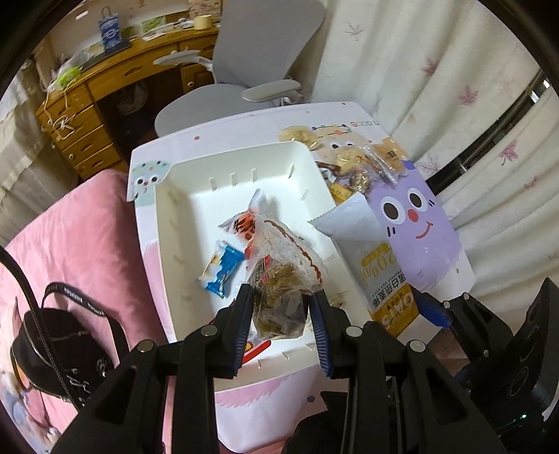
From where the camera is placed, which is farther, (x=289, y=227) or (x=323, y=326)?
(x=289, y=227)

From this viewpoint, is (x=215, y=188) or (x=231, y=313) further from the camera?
(x=215, y=188)

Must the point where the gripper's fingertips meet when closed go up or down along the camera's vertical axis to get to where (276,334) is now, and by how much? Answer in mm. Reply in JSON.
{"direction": "down", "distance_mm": 26}

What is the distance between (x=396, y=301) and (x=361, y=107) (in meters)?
0.657

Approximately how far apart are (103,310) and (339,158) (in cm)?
63.7

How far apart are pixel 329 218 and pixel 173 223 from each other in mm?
269

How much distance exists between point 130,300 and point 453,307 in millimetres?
581

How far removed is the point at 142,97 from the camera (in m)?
0.983

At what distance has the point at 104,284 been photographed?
0.391 m

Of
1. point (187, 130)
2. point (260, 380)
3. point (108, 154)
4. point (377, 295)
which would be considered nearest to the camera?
point (377, 295)

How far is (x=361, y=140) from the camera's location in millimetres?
490

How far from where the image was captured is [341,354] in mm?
70

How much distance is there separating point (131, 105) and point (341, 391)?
5.547 ft

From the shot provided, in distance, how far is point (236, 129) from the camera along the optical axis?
445 mm

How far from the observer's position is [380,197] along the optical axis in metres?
0.423

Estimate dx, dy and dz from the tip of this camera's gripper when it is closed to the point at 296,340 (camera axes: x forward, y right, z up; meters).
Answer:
(0.167, 0.026, -0.120)

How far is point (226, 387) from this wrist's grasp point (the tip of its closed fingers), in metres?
0.161

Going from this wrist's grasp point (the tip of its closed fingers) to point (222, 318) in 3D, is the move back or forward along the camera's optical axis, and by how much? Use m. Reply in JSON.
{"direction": "back", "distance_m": 0.041}

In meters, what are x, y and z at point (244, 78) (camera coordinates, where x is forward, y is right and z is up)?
(0.711, -0.144, 0.661)

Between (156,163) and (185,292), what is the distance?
0.284 metres

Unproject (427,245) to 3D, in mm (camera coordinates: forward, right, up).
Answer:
(397, 329, -19)

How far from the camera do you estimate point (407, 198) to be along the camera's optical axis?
43.8 centimetres

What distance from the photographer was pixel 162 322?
0.953 feet

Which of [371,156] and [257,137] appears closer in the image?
[371,156]

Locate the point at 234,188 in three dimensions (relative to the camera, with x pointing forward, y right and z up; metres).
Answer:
(0.380, -0.081, 0.089)

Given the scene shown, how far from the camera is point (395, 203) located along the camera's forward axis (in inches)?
16.70

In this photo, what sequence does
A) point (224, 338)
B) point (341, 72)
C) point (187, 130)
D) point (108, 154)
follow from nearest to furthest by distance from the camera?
point (224, 338) < point (187, 130) < point (341, 72) < point (108, 154)
